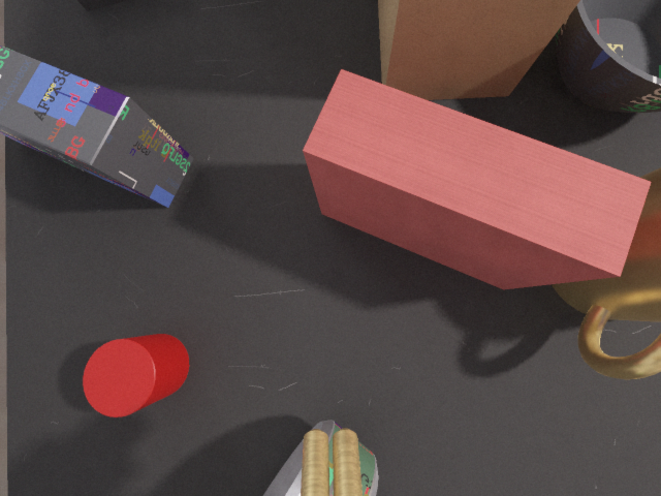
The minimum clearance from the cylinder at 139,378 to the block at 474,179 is 13 centimetres.
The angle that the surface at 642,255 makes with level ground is 90 degrees.
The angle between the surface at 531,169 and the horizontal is 0 degrees.
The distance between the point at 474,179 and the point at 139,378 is 19 centimetres.
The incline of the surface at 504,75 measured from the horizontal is 90 degrees.
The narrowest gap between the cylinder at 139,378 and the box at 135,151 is 9 centimetres.
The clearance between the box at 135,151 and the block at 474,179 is 10 centimetres.
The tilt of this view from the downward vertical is 10 degrees.
